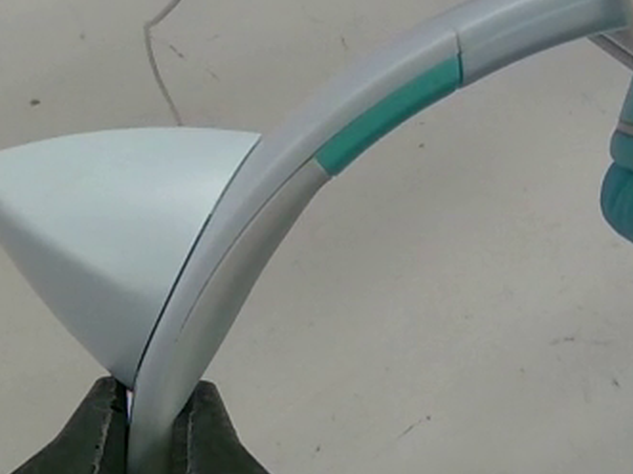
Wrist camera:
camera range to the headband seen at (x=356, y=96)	112 mm
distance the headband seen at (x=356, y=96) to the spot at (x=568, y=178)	468 mm
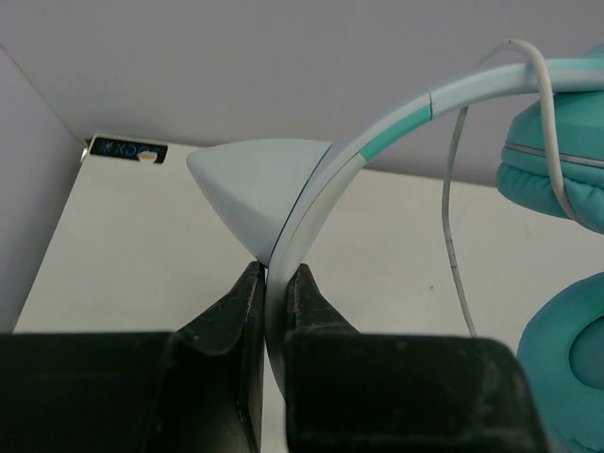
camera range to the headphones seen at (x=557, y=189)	109 mm
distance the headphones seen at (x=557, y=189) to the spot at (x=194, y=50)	392 mm
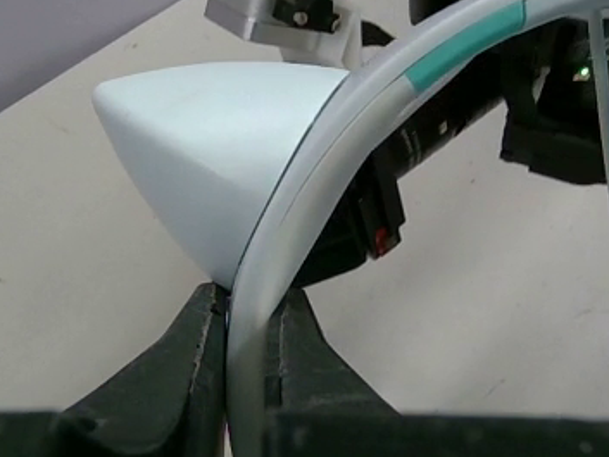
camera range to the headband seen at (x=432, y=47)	112 mm
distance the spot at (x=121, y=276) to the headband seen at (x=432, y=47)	541 mm
